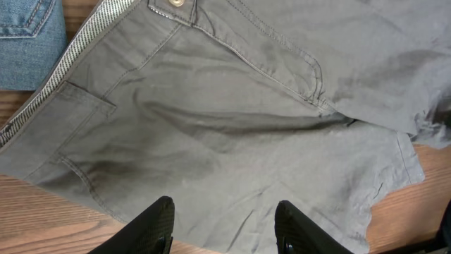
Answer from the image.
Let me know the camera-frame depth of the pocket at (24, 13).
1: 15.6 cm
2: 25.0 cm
1
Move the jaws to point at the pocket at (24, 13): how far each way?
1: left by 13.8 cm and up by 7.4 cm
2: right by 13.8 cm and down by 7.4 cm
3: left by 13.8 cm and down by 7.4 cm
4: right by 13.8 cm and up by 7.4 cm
1
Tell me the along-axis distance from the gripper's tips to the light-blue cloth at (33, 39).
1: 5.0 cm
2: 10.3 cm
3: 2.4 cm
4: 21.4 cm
2
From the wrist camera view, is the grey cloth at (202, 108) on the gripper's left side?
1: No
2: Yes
2
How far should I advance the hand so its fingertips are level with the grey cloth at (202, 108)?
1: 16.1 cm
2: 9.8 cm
1
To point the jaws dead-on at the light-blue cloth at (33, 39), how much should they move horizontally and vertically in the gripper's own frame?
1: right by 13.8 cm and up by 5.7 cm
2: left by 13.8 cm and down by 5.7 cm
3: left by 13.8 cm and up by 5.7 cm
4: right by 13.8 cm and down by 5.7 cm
3
